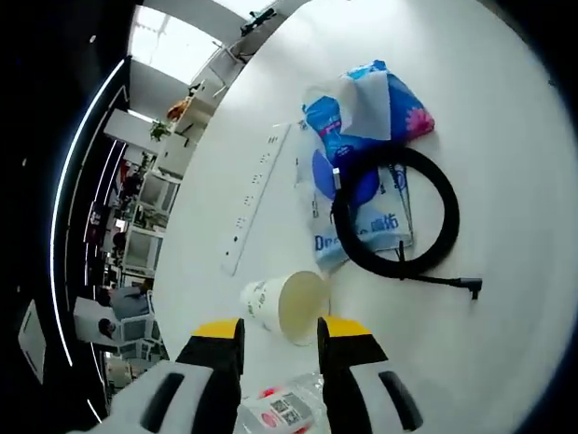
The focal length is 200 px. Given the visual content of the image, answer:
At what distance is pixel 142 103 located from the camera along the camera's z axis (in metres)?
3.400

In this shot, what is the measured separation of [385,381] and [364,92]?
0.213 meters

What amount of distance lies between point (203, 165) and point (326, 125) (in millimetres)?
551

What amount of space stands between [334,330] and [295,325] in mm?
83

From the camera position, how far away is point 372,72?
0.147 meters

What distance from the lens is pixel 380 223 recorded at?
0.577 feet

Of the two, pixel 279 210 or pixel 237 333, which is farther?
pixel 279 210

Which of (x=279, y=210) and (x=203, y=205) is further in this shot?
(x=203, y=205)

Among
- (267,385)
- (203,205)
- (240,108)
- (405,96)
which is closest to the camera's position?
(405,96)

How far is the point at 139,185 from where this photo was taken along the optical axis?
218.1cm

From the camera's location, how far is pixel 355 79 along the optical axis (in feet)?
0.508

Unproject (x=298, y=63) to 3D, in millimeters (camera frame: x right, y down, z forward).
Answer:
(28, -422, 423)

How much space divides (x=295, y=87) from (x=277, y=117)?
0.095 m

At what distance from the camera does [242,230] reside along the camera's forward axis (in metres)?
0.343

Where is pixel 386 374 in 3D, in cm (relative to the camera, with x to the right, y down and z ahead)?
(3.6, 5.7, 4.8)

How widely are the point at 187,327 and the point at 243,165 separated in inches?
17.17

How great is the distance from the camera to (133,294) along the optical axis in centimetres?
170.3

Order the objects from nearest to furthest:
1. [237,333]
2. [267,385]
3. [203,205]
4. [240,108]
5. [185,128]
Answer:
[237,333], [267,385], [203,205], [240,108], [185,128]

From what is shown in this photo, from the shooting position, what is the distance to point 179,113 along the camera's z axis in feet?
8.973

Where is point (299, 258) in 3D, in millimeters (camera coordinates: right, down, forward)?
(13, 51, 244)

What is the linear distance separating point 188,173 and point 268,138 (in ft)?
1.710

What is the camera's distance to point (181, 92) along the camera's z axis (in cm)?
358.3

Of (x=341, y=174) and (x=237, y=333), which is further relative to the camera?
(x=341, y=174)
